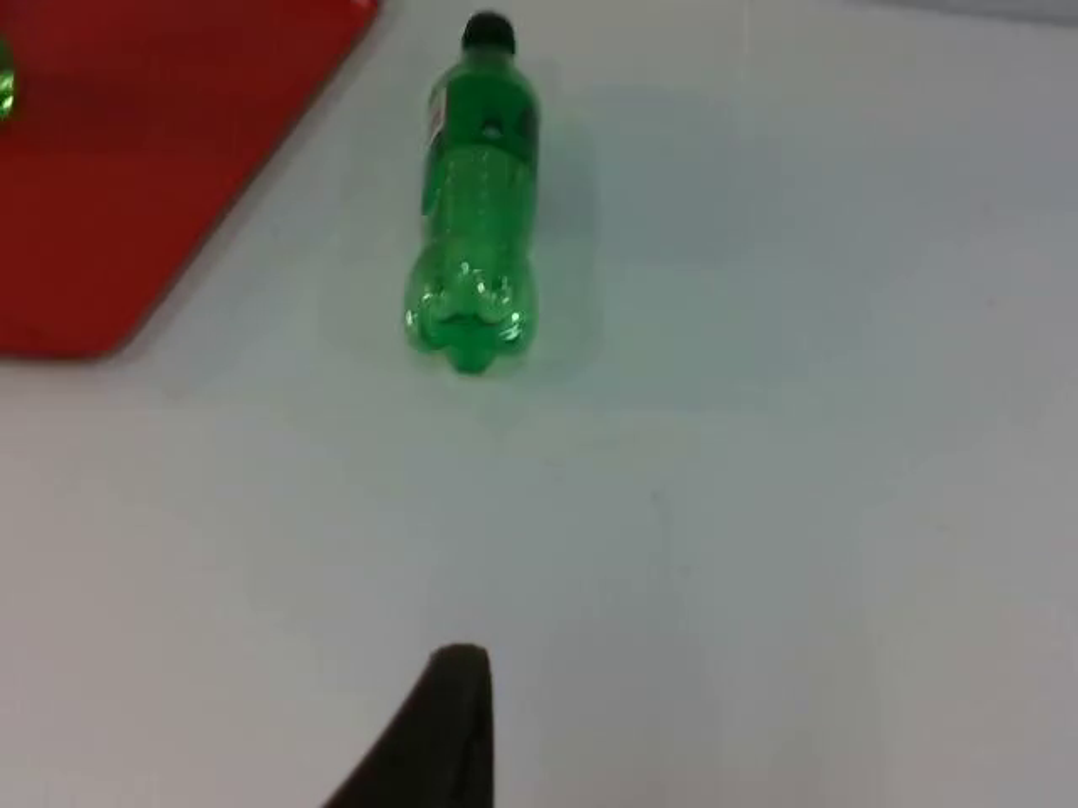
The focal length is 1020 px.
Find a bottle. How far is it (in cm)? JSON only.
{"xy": [469, 307], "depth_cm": 45.3}
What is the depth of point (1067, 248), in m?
0.560
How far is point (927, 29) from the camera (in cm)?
67.4
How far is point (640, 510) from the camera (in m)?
0.446
